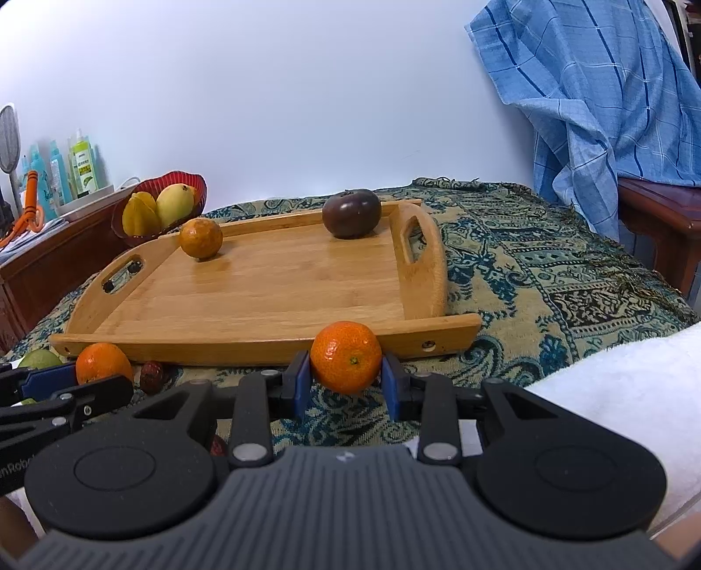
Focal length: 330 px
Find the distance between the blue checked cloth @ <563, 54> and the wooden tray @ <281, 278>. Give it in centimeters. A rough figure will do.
66 cm.
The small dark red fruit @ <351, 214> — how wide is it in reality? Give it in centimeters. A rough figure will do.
6 cm.
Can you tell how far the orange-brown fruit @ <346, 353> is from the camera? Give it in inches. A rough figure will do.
5 in.
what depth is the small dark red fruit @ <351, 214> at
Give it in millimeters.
337 mm.
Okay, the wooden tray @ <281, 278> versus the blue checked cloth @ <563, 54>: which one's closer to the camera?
The wooden tray.
